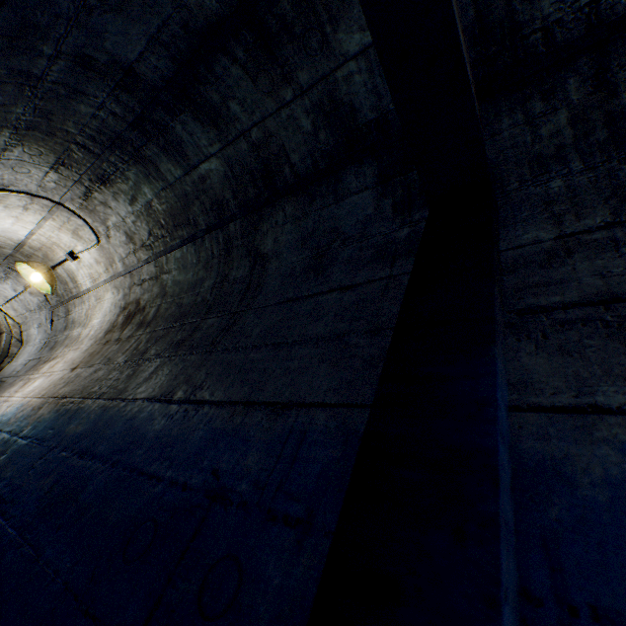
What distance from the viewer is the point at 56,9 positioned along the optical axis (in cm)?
143

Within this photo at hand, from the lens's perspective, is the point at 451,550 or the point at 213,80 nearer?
the point at 451,550

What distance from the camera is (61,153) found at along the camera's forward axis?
2471 mm

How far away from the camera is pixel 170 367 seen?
1868mm

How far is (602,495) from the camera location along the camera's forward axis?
53cm

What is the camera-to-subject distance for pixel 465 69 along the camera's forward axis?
0.79 m

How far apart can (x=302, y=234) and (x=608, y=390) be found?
165 cm

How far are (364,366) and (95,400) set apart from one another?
1929 millimetres

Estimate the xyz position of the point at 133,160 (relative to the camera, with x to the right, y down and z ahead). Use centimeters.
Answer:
(-142, -121, 250)

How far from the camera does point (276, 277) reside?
199 cm

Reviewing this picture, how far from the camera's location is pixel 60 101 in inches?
78.2

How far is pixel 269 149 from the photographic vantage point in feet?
6.79

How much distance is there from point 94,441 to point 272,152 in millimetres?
1958

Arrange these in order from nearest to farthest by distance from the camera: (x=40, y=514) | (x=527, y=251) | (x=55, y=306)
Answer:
(x=527, y=251) < (x=40, y=514) < (x=55, y=306)

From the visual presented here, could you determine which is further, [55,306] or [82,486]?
[55,306]

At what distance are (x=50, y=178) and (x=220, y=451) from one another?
121 inches

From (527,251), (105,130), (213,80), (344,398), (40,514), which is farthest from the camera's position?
(105,130)

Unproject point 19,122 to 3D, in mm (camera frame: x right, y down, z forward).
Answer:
(-1928, -1247, 2069)

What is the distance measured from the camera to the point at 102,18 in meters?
1.54

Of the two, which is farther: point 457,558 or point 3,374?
point 3,374

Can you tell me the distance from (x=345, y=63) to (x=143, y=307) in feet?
8.71

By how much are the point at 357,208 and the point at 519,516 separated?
1553mm

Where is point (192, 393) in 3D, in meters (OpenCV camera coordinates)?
(-0.57, 0.38, 1.49)
